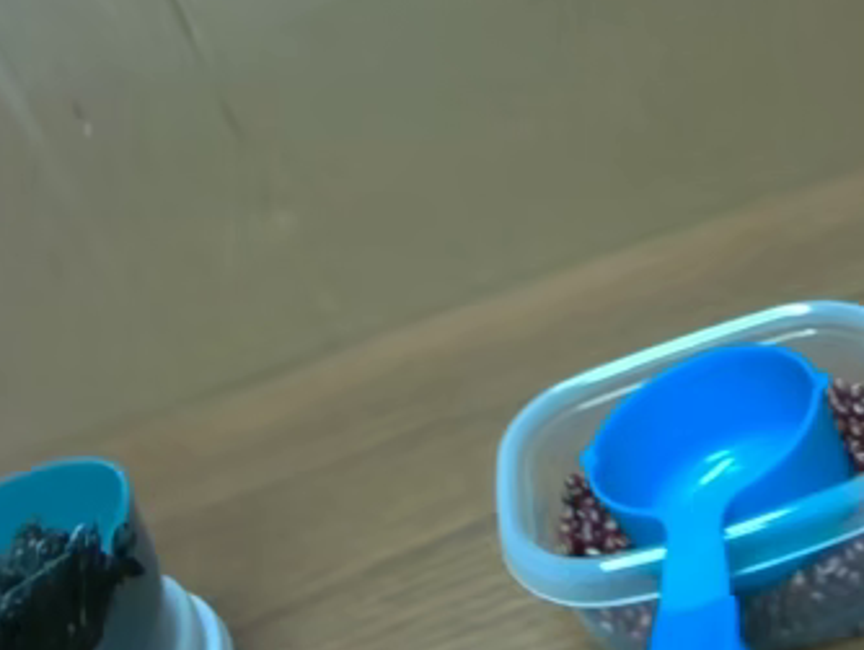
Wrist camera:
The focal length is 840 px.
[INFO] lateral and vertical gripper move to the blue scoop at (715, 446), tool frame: Right: 7.6cm, down: 13.2cm.
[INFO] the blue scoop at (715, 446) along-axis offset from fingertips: 20.5cm.
